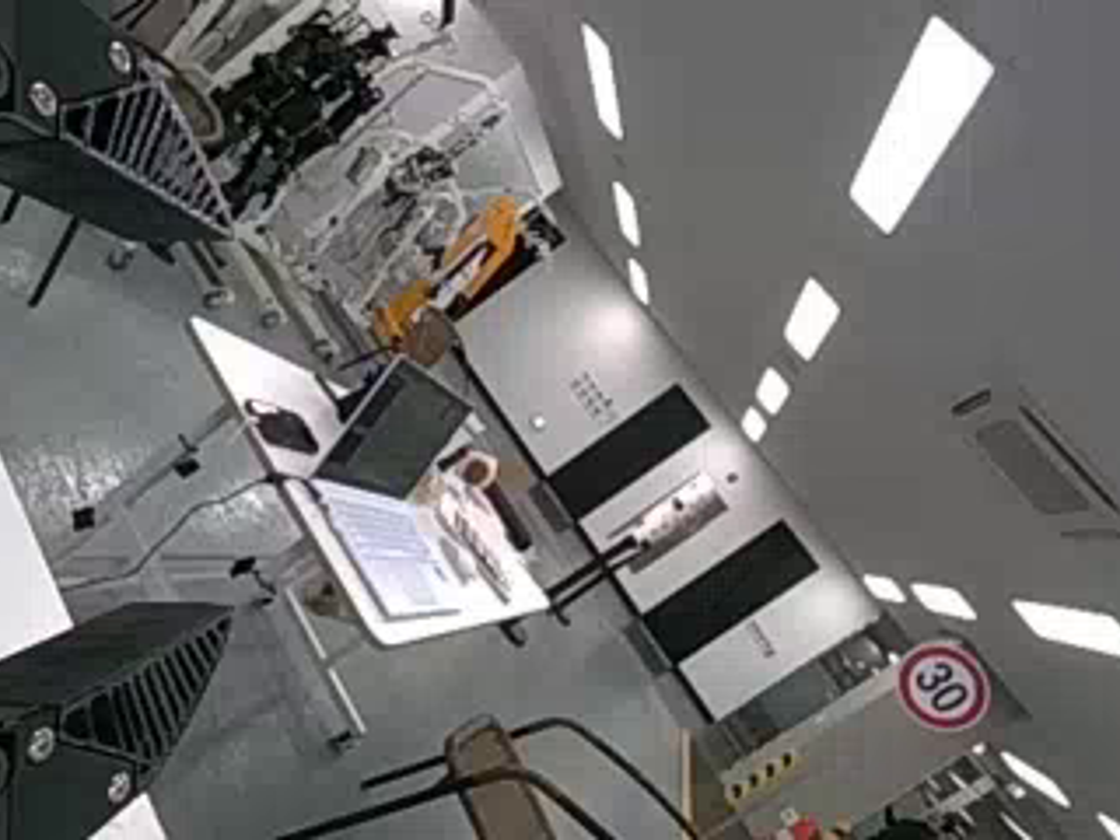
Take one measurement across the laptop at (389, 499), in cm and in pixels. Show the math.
True span ≈ 37.1 cm
Opposite edges: (382, 610), (399, 358)
Span in the image = √((399 − 382)² + (610 − 358)²) = 253 px
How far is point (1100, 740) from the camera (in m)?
5.358
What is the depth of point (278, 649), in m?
2.175
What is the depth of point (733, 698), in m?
8.877
